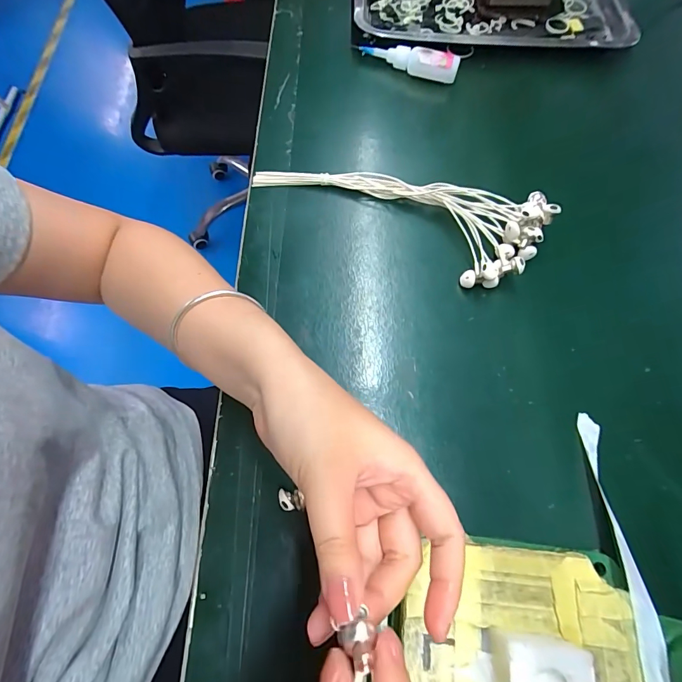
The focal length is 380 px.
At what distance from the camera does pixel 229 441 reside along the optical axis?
29.3cm

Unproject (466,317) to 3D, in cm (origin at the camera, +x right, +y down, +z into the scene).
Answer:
(11.0, -2.1, 33.8)

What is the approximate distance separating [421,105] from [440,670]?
539 mm

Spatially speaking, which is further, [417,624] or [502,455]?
[502,455]

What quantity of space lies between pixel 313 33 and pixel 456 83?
193 mm

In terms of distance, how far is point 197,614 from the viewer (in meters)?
0.247

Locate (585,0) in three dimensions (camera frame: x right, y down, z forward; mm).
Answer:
(332, -462, 523)

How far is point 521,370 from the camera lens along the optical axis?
0.319 metres

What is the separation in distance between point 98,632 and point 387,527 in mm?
232

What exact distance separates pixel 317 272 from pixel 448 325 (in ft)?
0.415

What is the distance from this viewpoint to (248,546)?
10.32 inches

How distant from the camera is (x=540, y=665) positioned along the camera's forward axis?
0.628 feet

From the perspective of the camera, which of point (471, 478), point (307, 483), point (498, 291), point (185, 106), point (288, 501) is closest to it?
point (307, 483)

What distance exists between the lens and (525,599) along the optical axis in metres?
0.228

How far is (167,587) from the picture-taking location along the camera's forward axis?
1.050 feet

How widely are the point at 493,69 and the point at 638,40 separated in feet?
0.592

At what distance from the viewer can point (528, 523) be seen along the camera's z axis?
0.898ft

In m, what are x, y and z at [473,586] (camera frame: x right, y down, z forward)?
(0.079, 0.147, 0.230)

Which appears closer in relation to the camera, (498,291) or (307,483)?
(307,483)

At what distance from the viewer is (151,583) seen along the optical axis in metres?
0.315

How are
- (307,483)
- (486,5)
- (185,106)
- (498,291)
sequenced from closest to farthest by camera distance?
(307,483) → (498,291) → (486,5) → (185,106)

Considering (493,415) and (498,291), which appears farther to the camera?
(498,291)

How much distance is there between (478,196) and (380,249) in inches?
4.22
